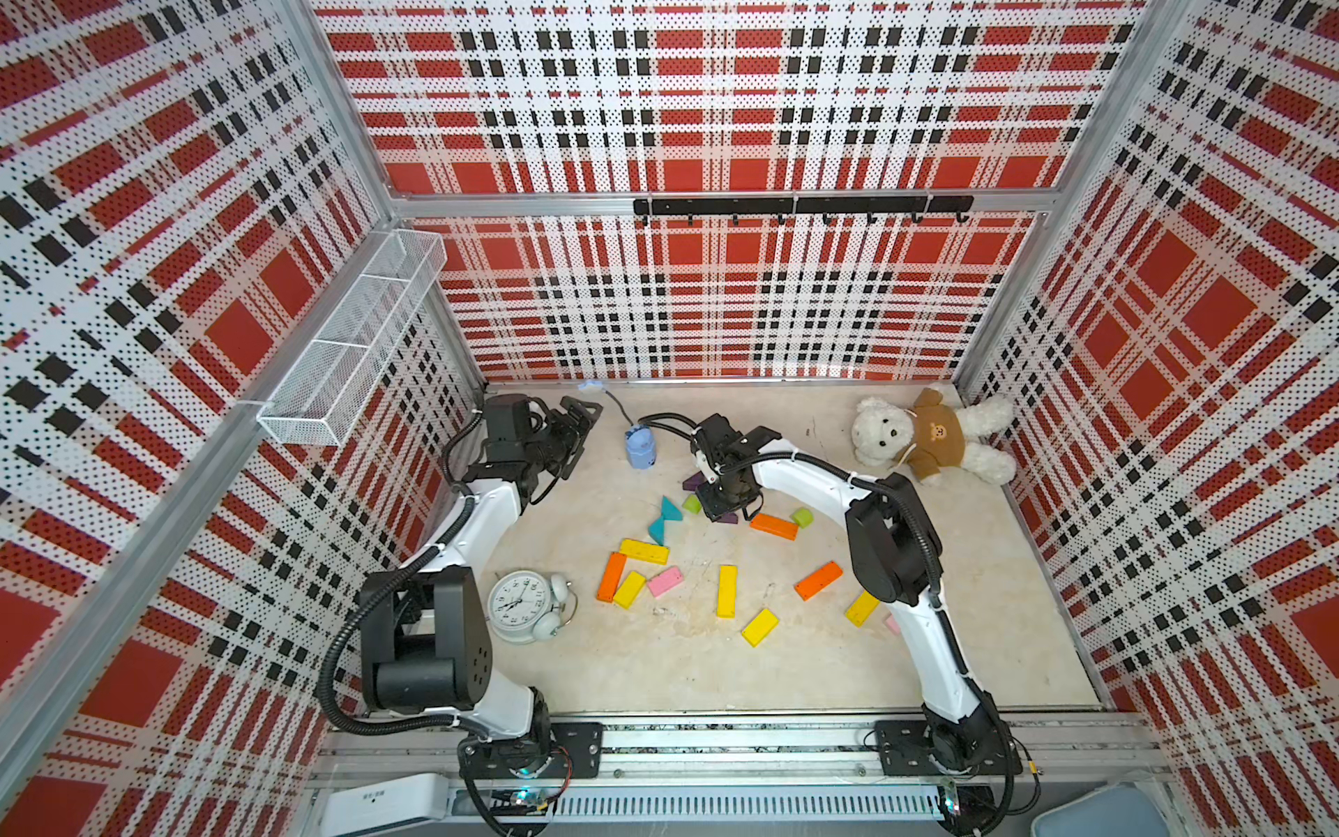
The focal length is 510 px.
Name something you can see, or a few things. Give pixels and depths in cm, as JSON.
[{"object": "orange block", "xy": [811, 584], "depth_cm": 90.8}, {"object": "yellow block", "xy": [633, 584], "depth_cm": 90.9}, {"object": "yellow block", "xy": [653, 554], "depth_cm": 94.2}, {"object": "orange block", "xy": [615, 566], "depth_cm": 93.5}, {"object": "white teddy bear brown hoodie", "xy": [886, 434], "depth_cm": 103.0}, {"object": "white twin-bell alarm clock", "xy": [528, 608], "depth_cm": 84.7}]
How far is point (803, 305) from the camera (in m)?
1.129
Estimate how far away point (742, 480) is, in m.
0.751
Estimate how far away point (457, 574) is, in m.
0.462
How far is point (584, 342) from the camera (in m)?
1.201
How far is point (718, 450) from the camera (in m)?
0.795
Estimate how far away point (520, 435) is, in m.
0.710
